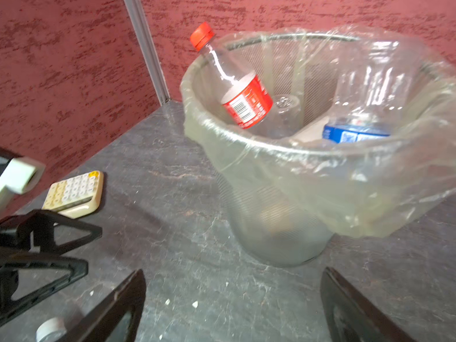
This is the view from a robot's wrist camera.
If the blue-label bottle @ [355, 132] were moved slightly rightward in the frame, would it get farther from the red-label bottle @ [246, 103] in the image?
Yes
Which side of the red-label bottle @ [246, 103], right or left in the camera view, faces away from the blue-label bottle @ [355, 132]?
Left
